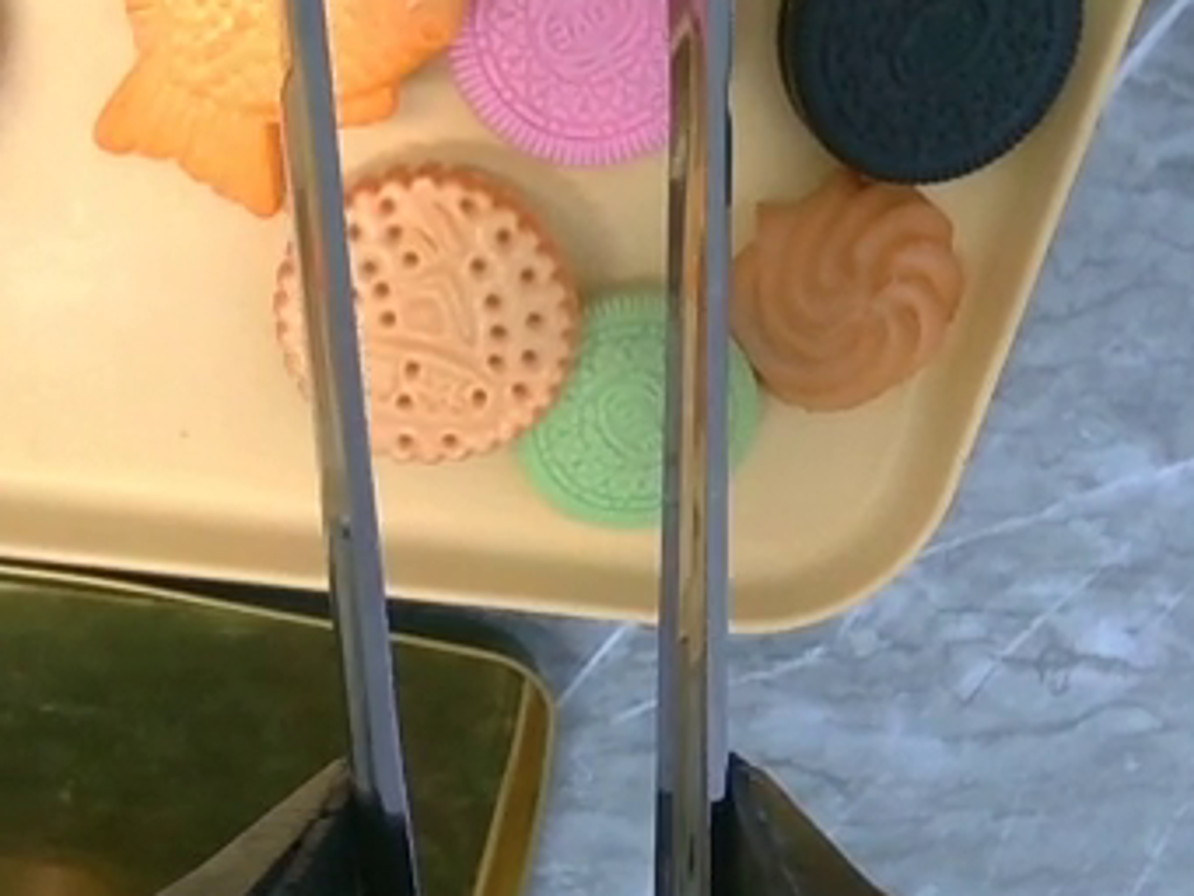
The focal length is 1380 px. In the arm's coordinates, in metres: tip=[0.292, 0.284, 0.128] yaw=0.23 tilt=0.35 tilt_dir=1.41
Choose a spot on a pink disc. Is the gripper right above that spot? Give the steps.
Pink disc: pixel (561, 47)
Going straight down, the gripper lands at: (488, 446)
Gap right in the image ≈ 0.014 m
Gap up in the image ≈ 0.059 m
Image right, in the arm's axes = (cos(yaw), sin(yaw)) = (cos(0.23), sin(0.23)) = (0.974, 0.228)
Image up, in the arm's axes = (-sin(yaw), cos(yaw)) = (-0.228, 0.974)
Move = gap right * image right + gap up * image up = 0.014 * (0.974, 0.228) + 0.059 * (-0.228, 0.974) = (0.000, 0.061) m
Goal = tip + move = (0.292, 0.284) + (0.000, 0.061) = (0.292, 0.345) m
Length of the move = sqrt(0.000^2 + 0.061^2) = 0.061 m
Lined up (within 0.02 m)? 0.061 >= 0.02, so no
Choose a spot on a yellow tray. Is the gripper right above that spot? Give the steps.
Yellow tray: pixel (33, 372)
Going straight down, the gripper lands at: (488, 446)
Gap right in the image ≈ -0.073 m
Gap up in the image ≈ 0.011 m
Image right, in the arm's axes = (cos(yaw), sin(yaw)) = (cos(0.23), sin(0.23)) = (0.974, 0.228)
Image up, in the arm's axes = (-sin(yaw), cos(yaw)) = (-0.228, 0.974)
Move = gap right * image right + gap up * image up = -0.073 * (0.974, 0.228) + 0.011 * (-0.228, 0.974) = (-0.074, -0.006) m
Goal = tip + move = (0.292, 0.284) + (-0.074, -0.006) = (0.218, 0.278) m
Length of the move = sqrt((-0.074)^2 + (-0.006)^2) = 0.074 m
Lined up (within 0.02 m)? 0.074 >= 0.02, so no
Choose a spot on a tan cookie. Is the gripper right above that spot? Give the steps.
Tan cookie: pixel (470, 309)
Going straight down, the gripper lands at: (488, 446)
Gap right in the image ≈ -0.001 m
Gap up in the image ≈ 0.022 m
Image right, in the arm's axes = (cos(yaw), sin(yaw)) = (cos(0.23), sin(0.23)) = (0.974, 0.228)
Image up, in the arm's axes = (-sin(yaw), cos(yaw)) = (-0.228, 0.974)
Move = gap right * image right + gap up * image up = -0.001 * (0.974, 0.228) + 0.022 * (-0.228, 0.974) = (-0.006, 0.021) m
Goal = tip + move = (0.292, 0.284) + (-0.006, 0.021) = (0.286, 0.305) m
Length of the move = sqrt((-0.006)^2 + 0.021^2) = 0.022 m
Lined up (within 0.02 m)? 0.022 >= 0.02, so no
